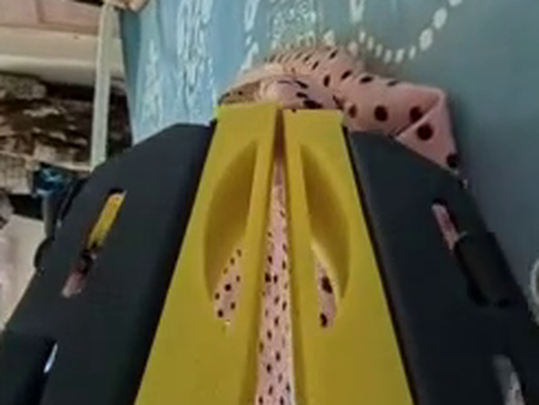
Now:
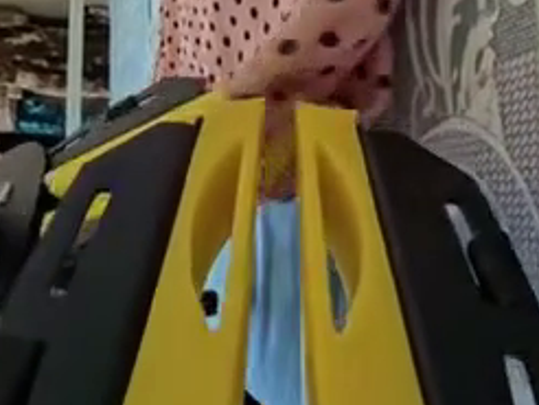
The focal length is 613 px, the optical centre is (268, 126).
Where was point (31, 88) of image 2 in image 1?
[49, 161]
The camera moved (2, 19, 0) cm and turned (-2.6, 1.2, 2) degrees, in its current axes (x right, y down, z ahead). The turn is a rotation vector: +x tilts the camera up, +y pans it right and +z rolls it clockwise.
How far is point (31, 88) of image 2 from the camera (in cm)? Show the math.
In image 1: (49, 161)
Lens distortion: too large to triangulate
Depth ≈ 207.2 cm
